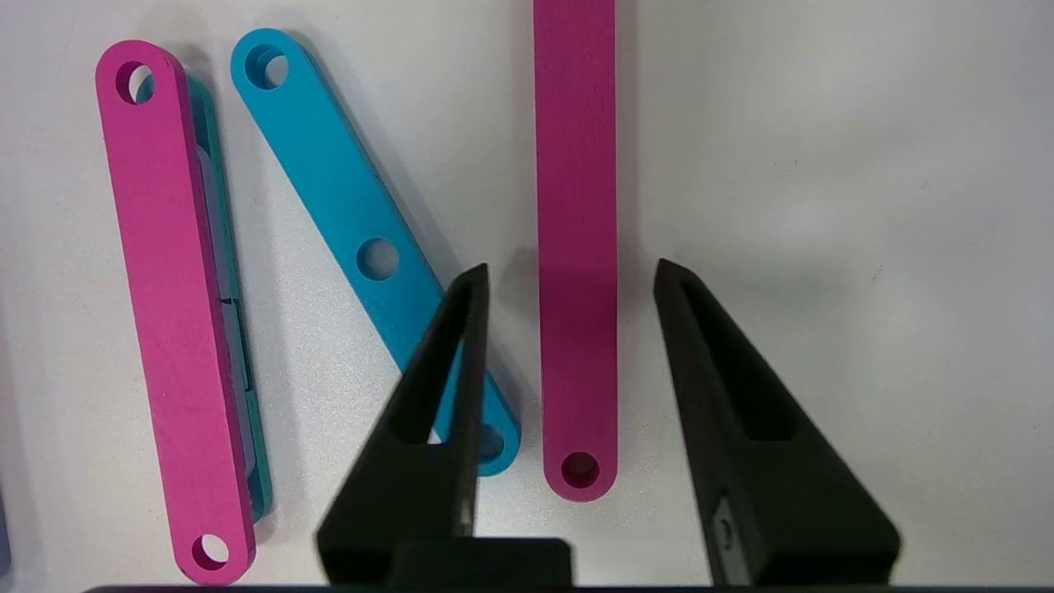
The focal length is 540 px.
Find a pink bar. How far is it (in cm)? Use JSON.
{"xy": [590, 186], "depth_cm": 11.9}
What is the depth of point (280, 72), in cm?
12.9
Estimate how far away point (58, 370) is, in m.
0.142
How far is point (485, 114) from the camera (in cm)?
12.7
